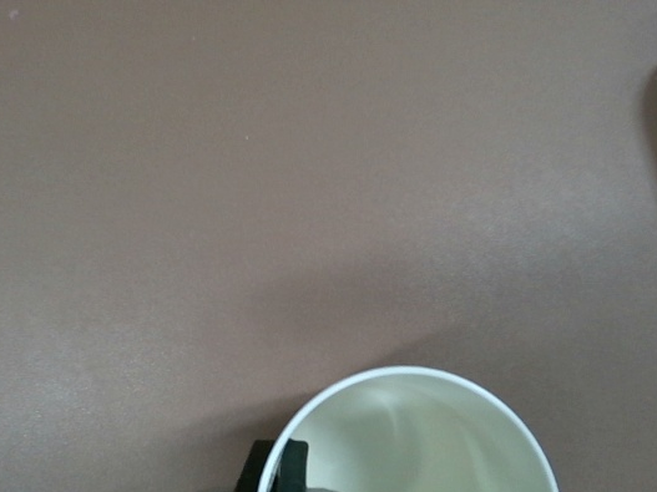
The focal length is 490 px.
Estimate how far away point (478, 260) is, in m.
0.22
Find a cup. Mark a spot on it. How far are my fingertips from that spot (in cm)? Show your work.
Where the fingertips would meet: pixel (276, 486), depth ≈ 16.4 cm
Cup: pixel (415, 439), depth ≈ 19.6 cm
Ahead = object depth - fingertip depth = 19.6 - 16.4 = 3.2 cm
Right of the fingertips ≈ 5.5 cm
Down from the fingertips ≈ -0.7 cm
Total distance = √(ahead² + right² + down²) = √(3.2² + 5.5² + (-0.7)²) = 6.4 cm
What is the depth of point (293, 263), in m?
0.21
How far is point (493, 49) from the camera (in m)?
0.23
